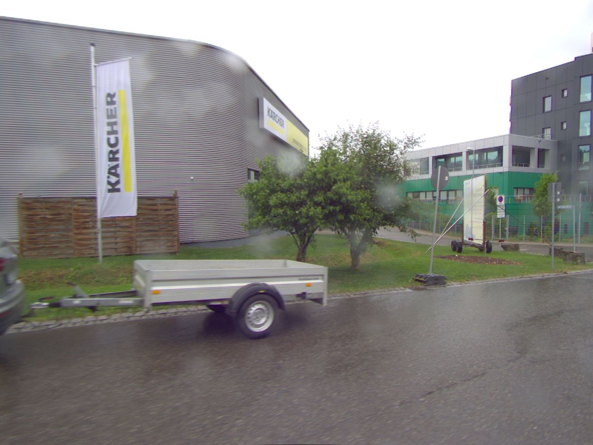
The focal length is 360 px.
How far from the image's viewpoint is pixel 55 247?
1128 cm

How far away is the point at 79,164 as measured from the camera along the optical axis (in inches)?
529

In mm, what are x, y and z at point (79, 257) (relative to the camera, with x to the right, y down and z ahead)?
(-6251, 982, 10605)

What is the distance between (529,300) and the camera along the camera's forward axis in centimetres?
723

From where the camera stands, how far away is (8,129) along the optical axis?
12.7 metres

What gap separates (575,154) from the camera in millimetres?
45322

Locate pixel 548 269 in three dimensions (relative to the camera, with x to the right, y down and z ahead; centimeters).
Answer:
(847, 151, 1217)

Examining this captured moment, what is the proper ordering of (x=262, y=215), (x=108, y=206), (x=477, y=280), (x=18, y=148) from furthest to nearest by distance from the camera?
(x=18, y=148) → (x=108, y=206) → (x=477, y=280) → (x=262, y=215)

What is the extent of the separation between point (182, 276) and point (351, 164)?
5885 mm

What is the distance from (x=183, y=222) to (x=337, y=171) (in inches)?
309

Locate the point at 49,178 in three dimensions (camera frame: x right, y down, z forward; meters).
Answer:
(-8.81, -1.52, 13.16)

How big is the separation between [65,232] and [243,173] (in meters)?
7.47

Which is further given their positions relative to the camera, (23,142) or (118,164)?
(23,142)

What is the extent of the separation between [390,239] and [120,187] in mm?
24126

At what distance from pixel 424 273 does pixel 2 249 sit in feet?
28.1

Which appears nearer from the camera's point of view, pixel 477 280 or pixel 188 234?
pixel 477 280

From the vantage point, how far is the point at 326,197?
28.8 feet

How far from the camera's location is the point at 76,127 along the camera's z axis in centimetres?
1335

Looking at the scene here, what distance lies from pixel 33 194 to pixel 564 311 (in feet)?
44.5

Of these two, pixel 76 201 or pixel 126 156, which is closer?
pixel 126 156

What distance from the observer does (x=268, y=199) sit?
9.08m

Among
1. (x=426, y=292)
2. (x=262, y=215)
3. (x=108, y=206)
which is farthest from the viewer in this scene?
(x=108, y=206)

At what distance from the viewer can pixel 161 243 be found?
40.3 ft
